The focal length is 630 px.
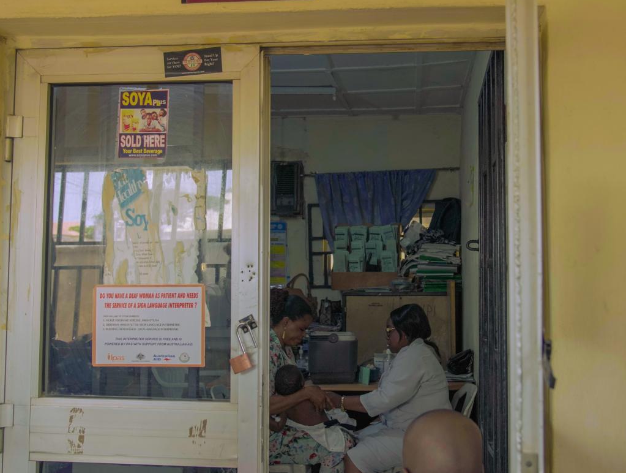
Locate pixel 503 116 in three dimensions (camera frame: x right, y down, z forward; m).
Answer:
(0.86, -0.54, 2.82)

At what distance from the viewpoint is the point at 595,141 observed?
195 cm

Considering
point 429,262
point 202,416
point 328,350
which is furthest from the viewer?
point 429,262

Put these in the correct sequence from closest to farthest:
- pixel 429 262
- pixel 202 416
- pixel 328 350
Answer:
pixel 202 416 < pixel 328 350 < pixel 429 262

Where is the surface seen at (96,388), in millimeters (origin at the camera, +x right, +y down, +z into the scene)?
(-782, 552, 2338)

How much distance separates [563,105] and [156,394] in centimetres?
170

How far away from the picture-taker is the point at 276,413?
144 inches

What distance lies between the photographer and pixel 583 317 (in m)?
1.92

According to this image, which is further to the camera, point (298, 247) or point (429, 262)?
point (298, 247)

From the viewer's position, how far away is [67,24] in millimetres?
2280

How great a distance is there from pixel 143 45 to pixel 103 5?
21 cm

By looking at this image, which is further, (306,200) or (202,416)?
(306,200)

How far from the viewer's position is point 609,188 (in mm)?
1931

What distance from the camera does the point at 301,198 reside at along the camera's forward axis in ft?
24.0

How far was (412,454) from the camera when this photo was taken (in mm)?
1616

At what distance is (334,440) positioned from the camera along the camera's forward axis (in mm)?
3695

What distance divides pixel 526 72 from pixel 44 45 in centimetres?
200

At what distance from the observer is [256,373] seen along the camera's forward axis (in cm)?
223

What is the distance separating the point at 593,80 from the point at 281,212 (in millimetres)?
5341

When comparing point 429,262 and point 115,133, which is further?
point 429,262

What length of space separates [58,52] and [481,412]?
10.2ft

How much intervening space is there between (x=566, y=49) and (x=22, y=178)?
1.96 m

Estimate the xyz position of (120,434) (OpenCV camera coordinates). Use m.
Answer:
(-0.68, 0.70, 2.28)
